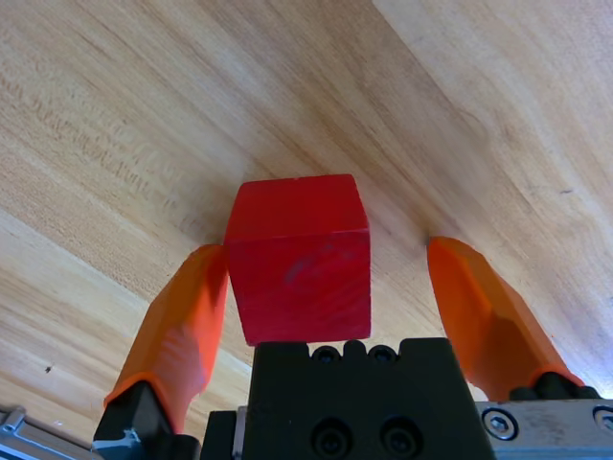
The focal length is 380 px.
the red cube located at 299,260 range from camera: 4 in.
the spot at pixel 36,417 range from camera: 8 in.
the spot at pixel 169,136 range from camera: 5 in.
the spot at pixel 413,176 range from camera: 5 in.
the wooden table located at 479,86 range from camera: 5 in.
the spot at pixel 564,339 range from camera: 7 in.
